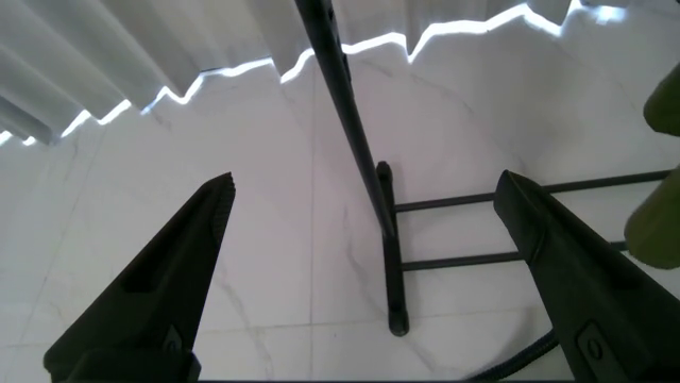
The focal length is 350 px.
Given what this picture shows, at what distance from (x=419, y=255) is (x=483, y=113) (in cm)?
41.5

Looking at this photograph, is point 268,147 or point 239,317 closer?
point 239,317

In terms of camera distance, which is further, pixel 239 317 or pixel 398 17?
pixel 398 17

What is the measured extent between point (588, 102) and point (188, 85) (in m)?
1.174

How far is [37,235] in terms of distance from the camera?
1018 mm

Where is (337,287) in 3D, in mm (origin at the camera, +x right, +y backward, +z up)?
(-1, -750, -207)

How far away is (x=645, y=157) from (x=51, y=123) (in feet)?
5.734

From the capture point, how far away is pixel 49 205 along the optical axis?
1.066 metres

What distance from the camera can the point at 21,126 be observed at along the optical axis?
3.837 feet

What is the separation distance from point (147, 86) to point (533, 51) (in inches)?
47.21

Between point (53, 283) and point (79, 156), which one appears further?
point (79, 156)

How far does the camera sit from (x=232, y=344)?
2.434ft

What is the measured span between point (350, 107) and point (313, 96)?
30.33 inches

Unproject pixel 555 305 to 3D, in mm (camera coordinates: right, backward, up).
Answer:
(107, -167, -56)

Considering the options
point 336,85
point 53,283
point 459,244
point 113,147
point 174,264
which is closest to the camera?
point 174,264

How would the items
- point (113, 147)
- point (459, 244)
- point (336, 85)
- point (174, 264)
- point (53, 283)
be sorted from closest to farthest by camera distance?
point (174, 264) → point (336, 85) → point (459, 244) → point (53, 283) → point (113, 147)

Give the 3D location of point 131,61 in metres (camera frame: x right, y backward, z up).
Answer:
(-0.647, -1.066, 0.412)

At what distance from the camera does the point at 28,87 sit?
1.098 meters

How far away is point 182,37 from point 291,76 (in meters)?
0.357

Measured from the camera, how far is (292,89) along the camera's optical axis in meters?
1.073

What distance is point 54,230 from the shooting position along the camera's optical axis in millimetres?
1012

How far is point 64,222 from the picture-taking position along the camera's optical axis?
40.15 inches

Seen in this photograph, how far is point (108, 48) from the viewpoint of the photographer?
1.020 meters
